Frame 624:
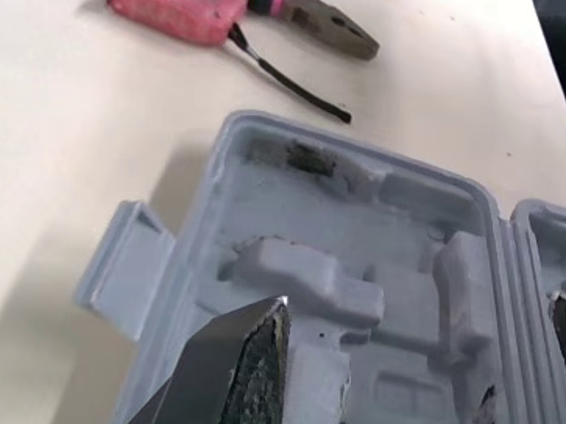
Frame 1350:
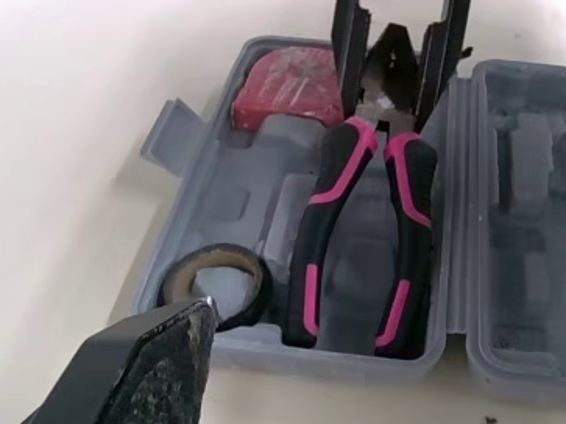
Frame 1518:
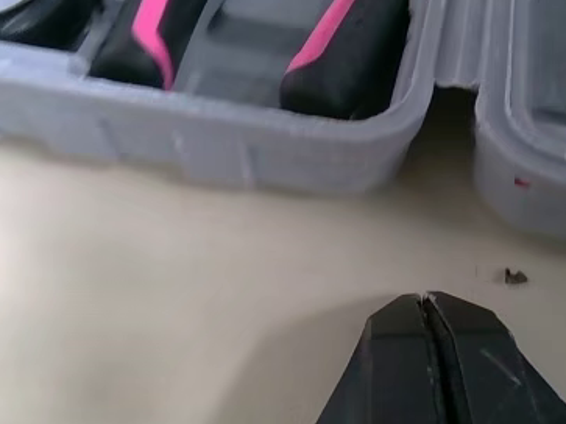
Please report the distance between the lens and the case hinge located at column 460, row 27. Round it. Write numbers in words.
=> Ten centimetres.
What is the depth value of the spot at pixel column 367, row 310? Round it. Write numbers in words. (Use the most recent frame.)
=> Nine centimetres.
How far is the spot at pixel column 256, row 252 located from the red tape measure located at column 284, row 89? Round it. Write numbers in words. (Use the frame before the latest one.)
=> Ten centimetres.
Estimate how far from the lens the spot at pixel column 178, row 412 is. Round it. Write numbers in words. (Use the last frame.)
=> Nine centimetres.
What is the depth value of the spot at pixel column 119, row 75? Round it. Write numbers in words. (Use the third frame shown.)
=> Eleven centimetres.
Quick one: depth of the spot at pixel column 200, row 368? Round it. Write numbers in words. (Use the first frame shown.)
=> Seven centimetres.
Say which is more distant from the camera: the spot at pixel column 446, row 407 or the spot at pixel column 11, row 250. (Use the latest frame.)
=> The spot at pixel column 11, row 250.
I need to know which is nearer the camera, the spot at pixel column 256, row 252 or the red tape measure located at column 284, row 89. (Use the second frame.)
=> The spot at pixel column 256, row 252.
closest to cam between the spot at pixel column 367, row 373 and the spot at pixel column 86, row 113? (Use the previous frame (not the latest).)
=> The spot at pixel column 367, row 373.
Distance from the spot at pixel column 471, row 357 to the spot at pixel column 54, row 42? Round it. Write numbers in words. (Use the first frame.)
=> Twenty-one centimetres.
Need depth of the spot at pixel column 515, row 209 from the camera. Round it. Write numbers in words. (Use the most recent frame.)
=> Nine centimetres.
